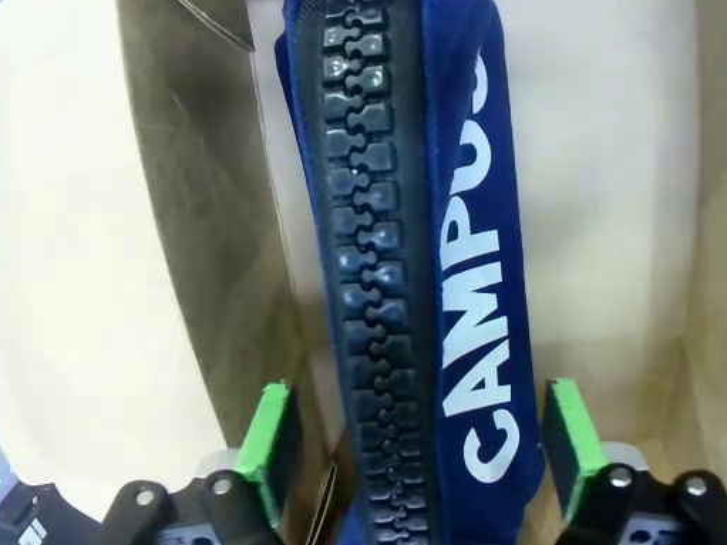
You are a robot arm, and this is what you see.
(1) The surface at <258, 249> is how far from the camera?
Solution: About 19.5 cm.
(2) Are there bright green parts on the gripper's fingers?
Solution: Yes, both fingers have bright green parts.
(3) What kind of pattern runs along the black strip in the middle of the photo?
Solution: It has a pattern of large interlocking zipper teeth.
(4) I'd like the distance from the camera to the box seen at <128, 275>.
Solution: About 14.4 cm.
(5) Please estimate how far the box seen at <128, 275> lies from the surface at <303, 47>.
Solution: About 8.6 cm.
(6) please estimate depth for the surface at <285, 335>
Solution: About 21.5 cm.
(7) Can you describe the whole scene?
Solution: A blue fabric item with a chunky black zipper-like strip stands between the two fingers of a gripper. Behind it is a pale tan, box-like container with an open flap on the left. The gripper fingers are dark with bright green parts.
